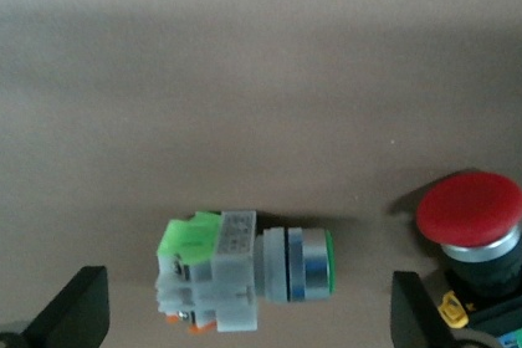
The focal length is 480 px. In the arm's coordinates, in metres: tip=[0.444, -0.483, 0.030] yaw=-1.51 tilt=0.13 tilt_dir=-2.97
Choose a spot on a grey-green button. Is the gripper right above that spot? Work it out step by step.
Grey-green button: at (240, 267)
Spot straight below the gripper: (251, 294)
Error right in the image ≈ -0.003 m
Error up in the image ≈ 0.009 m
Image right, in the arm's axes = (cos(yaw), sin(yaw)) = (cos(-1.51), sin(-1.51)) = (0.061, -0.998)
Image up, in the arm's axes = (-sin(yaw), cos(yaw)) = (0.998, 0.061)
Move = error right × image right + error up × image up = -0.003 × (0.061, -0.998) + 0.009 × (0.998, 0.061) = (0.009, 0.004) m
Goal = tip + move = (0.444, -0.483) + (0.009, 0.004) = (0.453, -0.479) m
Length of the move = √(0.009² + 0.004²) = 0.010 m
Lined up (within 0.02 m)? 0.010 < 0.02, so yes
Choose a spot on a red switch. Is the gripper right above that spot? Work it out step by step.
Red switch: at (476, 230)
Spot straight below the gripper: (251, 294)
Error right in the image ≈ 0.079 m
Error up in the image ≈ 0.019 m
Image right, in the arm's axes = (cos(yaw), sin(yaw)) = (cos(-1.51), sin(-1.51)) = (0.061, -0.998)
Image up, in the arm's axes = (-sin(yaw), cos(yaw)) = (0.998, 0.061)
Move = error right × image right + error up × image up = 0.079 × (0.061, -0.998) + 0.019 × (0.998, 0.061) = (0.024, -0.078) m
Goal = tip + move = (0.444, -0.483) + (0.024, -0.078) = (0.468, -0.561) m
Length of the move = √(0.024² + (-0.078)²) = 0.082 m
Lined up (within 0.02 m)? 0.082 ≥ 0.02, so no
